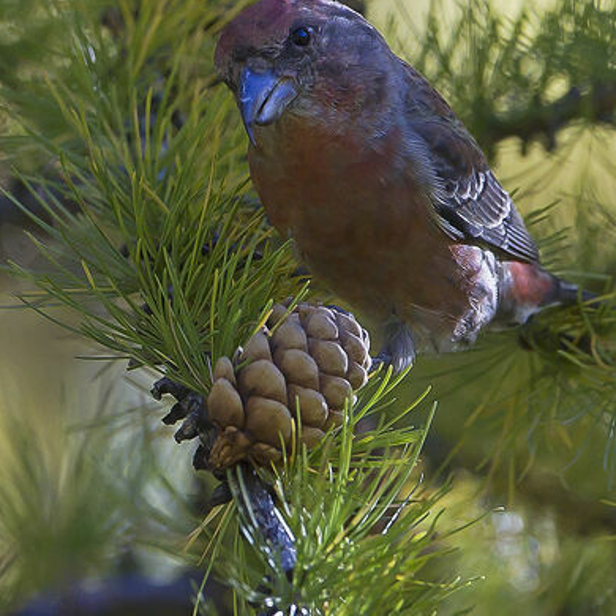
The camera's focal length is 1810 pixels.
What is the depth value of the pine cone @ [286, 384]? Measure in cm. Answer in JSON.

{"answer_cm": 34.5}

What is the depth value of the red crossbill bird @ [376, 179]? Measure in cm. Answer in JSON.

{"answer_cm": 47.3}

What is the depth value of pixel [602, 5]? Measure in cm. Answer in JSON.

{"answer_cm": 48.0}

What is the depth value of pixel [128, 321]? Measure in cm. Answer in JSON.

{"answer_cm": 37.0}

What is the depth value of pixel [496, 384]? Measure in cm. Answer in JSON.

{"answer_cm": 46.6}

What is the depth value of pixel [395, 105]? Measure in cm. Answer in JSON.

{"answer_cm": 48.1}

